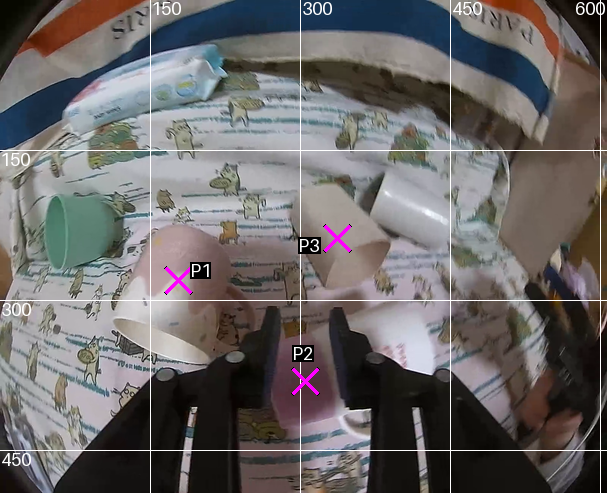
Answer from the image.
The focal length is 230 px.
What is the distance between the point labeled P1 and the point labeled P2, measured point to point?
Approx. 101 mm.
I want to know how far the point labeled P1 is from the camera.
Approx. 137 mm.
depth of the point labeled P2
Approx. 116 mm.
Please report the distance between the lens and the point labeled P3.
Approx. 205 mm.
